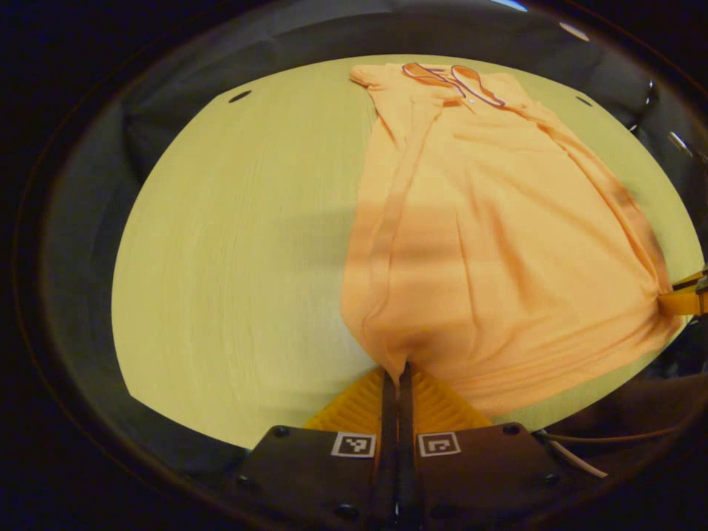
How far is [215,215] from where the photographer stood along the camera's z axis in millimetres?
216

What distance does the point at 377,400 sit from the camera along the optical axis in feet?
0.331

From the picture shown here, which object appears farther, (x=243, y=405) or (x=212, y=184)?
(x=212, y=184)

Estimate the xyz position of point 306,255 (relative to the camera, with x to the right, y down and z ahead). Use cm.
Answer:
(-3.7, -0.9, 17.8)

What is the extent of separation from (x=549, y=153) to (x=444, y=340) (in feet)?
0.852

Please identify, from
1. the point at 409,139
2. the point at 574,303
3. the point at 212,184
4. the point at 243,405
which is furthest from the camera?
the point at 212,184

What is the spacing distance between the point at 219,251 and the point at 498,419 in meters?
0.279

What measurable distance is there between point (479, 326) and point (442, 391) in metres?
0.057

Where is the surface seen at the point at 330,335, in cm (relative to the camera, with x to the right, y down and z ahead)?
(-1.8, 5.3, 15.4)

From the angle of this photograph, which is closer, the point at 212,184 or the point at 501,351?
the point at 501,351

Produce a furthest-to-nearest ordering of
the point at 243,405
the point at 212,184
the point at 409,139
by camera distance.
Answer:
1. the point at 212,184
2. the point at 409,139
3. the point at 243,405

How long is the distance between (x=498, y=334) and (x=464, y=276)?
0.166 feet

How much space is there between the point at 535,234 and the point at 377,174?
0.473ft

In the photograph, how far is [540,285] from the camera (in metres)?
0.130

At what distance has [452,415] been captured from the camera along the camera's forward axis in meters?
0.079

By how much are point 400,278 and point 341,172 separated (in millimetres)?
124

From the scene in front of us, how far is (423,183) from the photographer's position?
0.177 m

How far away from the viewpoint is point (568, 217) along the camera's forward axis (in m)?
0.142

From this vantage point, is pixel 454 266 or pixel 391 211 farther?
pixel 391 211

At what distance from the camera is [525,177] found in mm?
163

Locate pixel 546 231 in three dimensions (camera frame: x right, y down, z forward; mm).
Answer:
(154, -33, 143)

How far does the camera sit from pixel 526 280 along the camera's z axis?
0.135 m

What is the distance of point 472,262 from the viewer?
0.148 metres
